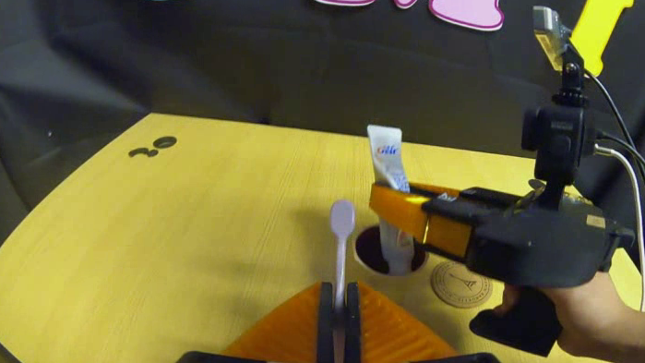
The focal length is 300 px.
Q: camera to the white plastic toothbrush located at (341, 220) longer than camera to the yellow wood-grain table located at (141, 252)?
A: no
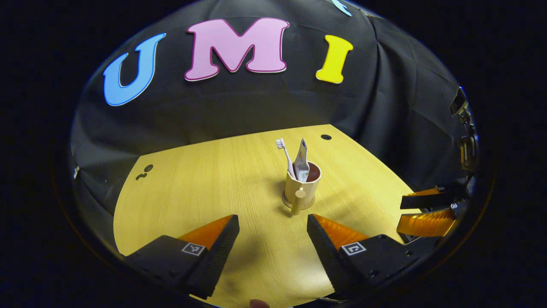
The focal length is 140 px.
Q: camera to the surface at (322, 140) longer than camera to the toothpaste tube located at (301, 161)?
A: yes
